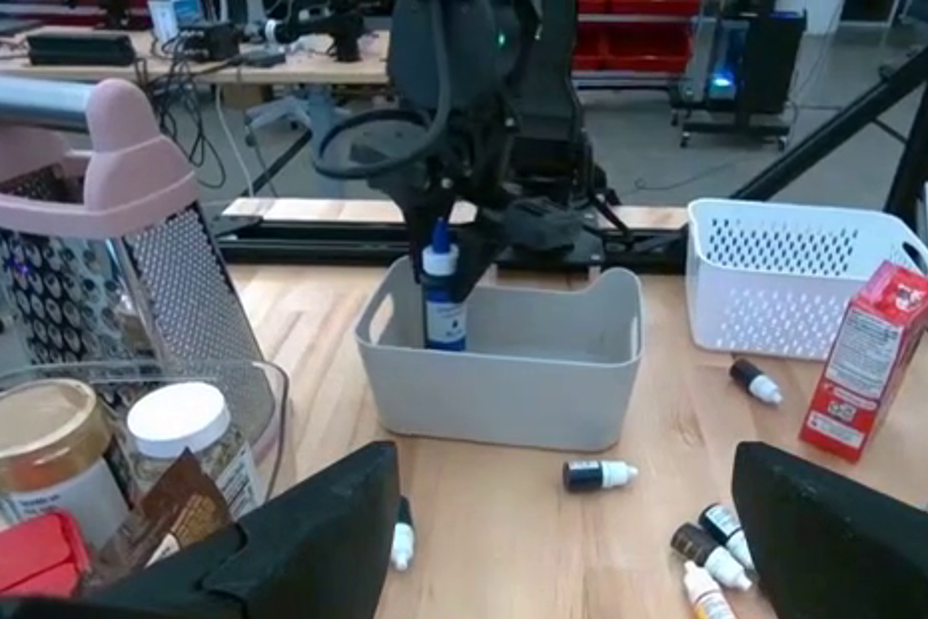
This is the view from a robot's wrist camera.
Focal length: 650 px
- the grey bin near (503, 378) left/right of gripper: Left
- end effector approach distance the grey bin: 28.6 centimetres
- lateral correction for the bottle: Left
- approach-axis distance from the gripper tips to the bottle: 35.5 centimetres
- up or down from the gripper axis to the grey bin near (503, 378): Down
